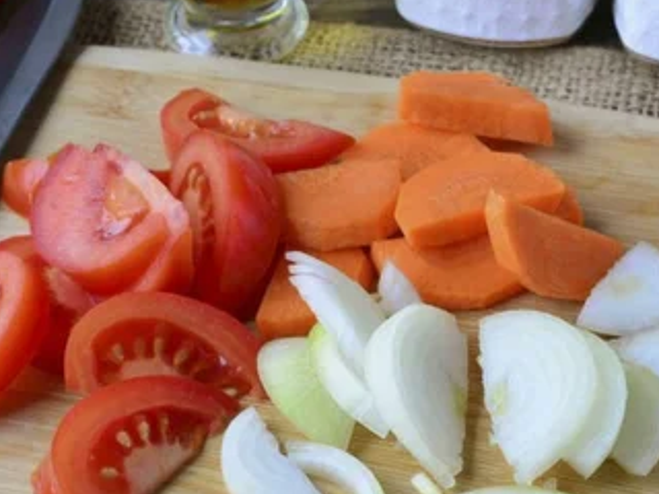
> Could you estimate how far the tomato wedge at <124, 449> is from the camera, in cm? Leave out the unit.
54.9
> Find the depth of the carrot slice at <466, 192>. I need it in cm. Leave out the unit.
60.4
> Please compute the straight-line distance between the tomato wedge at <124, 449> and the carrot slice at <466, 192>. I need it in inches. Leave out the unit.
5.0
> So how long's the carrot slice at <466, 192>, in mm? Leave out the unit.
47
